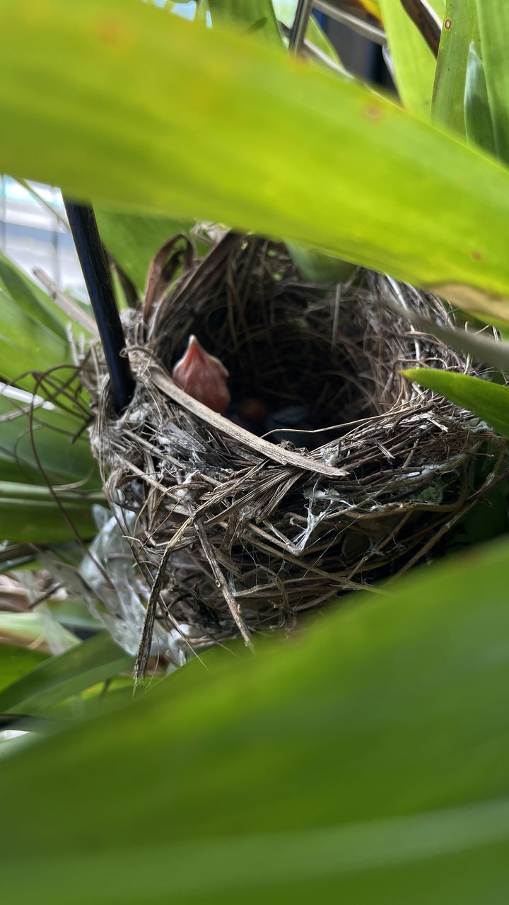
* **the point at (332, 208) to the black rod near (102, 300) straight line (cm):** 10.0
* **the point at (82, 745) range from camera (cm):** 8.4
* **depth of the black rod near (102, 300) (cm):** 19.4
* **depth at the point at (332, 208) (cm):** 10.7
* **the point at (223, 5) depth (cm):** 21.4
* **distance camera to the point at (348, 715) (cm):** 8.6
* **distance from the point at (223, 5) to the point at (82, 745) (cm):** 20.3
